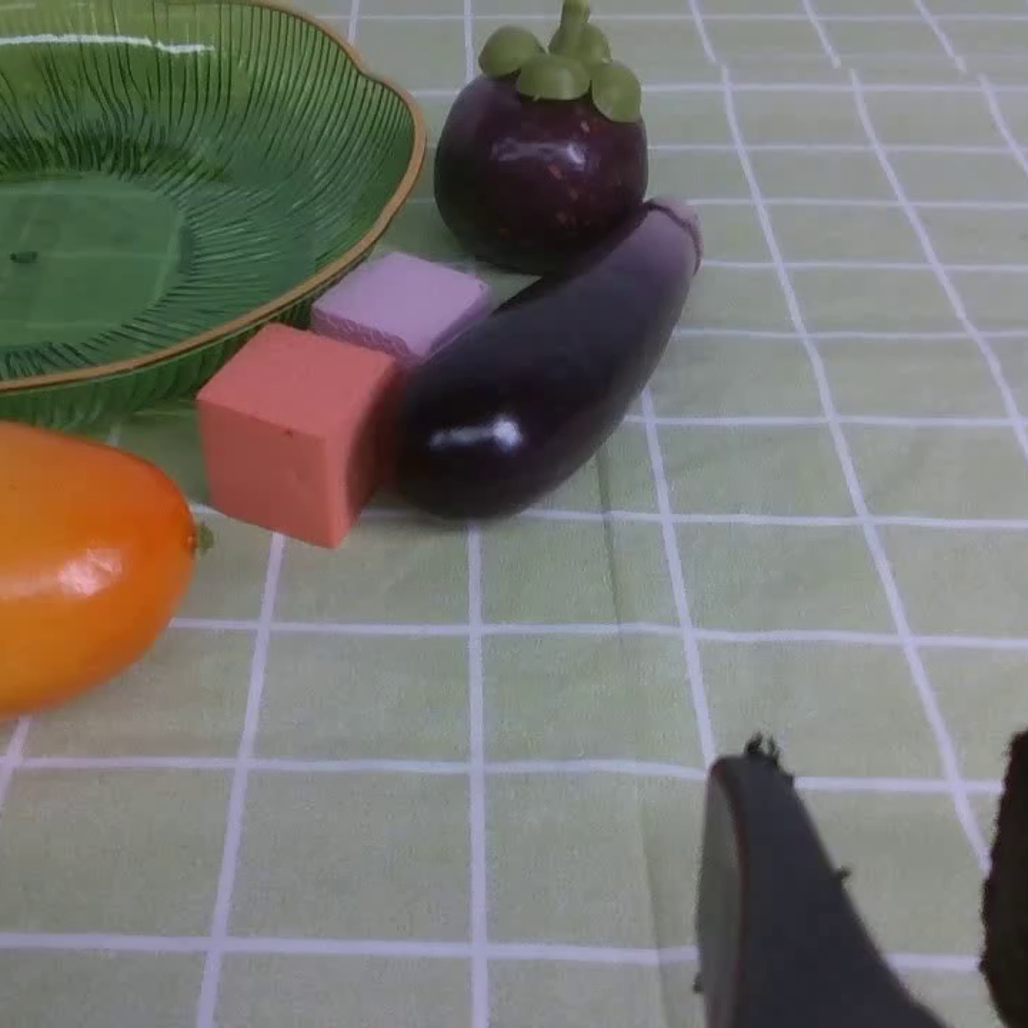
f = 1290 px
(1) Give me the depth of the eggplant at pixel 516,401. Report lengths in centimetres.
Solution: Close to 28.9 cm.
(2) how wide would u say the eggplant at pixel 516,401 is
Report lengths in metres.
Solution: Roughly 0.041 m.
